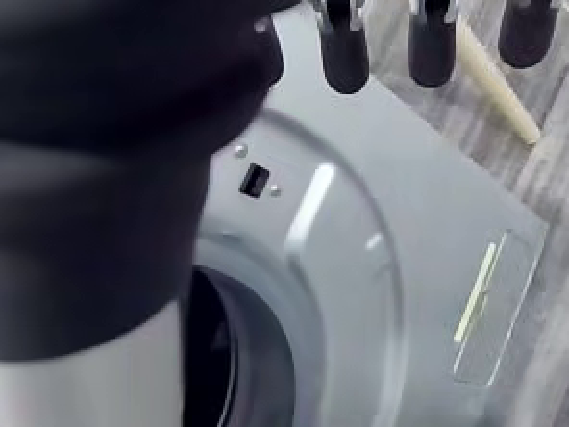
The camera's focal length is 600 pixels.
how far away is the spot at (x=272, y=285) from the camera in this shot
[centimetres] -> 36.1 cm
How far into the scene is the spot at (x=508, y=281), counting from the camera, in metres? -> 0.574 m
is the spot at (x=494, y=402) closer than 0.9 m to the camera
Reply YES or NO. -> YES
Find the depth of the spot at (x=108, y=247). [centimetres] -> 6.1 cm
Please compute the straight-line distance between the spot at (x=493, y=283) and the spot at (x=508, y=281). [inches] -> 1.2 in
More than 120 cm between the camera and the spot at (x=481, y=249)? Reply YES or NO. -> NO
